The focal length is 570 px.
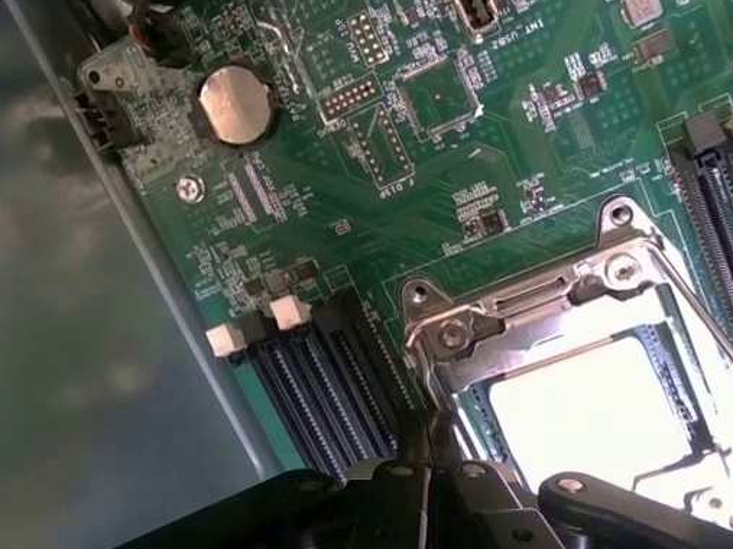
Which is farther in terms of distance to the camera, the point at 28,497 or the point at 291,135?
the point at 291,135

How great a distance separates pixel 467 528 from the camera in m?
0.092

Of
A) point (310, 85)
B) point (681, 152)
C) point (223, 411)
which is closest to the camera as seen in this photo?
point (681, 152)

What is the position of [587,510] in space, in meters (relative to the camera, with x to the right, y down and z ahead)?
(0.037, 0.039, 0.094)

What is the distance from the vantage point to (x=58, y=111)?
151mm

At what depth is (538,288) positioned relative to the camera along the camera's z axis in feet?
0.474

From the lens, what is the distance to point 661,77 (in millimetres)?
131

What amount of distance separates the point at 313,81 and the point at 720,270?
0.373 ft

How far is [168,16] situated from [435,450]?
12.7cm

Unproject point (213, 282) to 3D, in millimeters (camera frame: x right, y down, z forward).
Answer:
(-45, 2, 168)

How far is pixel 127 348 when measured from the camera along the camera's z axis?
5.63 inches

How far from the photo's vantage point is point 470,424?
160mm

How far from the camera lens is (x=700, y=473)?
150mm

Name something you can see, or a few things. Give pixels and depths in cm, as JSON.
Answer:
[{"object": "green motherboard", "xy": [353, 191], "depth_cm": 15.3}, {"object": "cpu", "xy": [596, 408], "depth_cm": 14.8}]

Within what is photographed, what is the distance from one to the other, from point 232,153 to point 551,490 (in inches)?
4.50

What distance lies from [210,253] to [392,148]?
61 millimetres

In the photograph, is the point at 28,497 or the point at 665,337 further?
the point at 665,337

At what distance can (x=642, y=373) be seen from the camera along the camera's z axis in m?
0.144
